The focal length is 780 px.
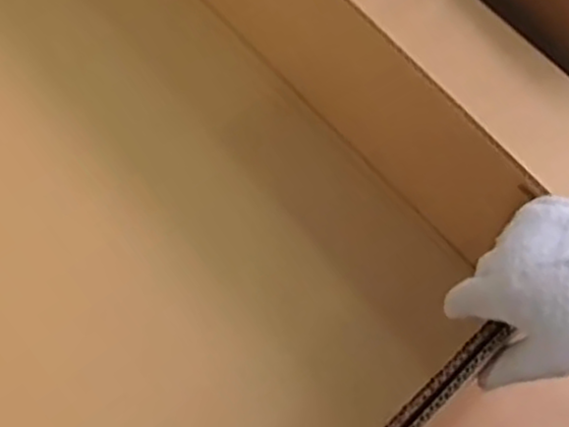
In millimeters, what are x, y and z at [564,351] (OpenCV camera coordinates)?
(165, 82, 445)

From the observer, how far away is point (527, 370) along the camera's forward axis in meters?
0.464

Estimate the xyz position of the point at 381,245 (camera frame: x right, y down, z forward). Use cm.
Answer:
(8.8, 2.8, 68.9)

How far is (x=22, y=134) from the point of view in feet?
2.473

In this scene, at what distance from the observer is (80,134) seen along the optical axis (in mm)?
754

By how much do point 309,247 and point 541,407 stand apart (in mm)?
238

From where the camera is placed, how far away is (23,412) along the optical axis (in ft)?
2.153

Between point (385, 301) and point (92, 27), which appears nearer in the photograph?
point (385, 301)

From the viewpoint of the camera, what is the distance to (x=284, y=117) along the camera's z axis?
0.744 metres

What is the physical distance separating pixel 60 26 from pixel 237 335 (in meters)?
0.356

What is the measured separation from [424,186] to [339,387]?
0.607 feet

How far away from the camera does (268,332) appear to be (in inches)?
26.71

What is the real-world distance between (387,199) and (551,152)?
205mm

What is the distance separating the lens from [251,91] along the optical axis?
75.9 cm

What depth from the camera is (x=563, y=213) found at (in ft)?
1.534

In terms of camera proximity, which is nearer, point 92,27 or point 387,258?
point 387,258

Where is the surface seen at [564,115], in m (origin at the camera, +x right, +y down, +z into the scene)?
(0.285, -0.099, 0.758)

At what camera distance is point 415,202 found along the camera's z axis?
2.278ft

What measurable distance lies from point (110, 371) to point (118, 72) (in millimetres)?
284

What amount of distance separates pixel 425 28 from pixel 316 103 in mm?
166
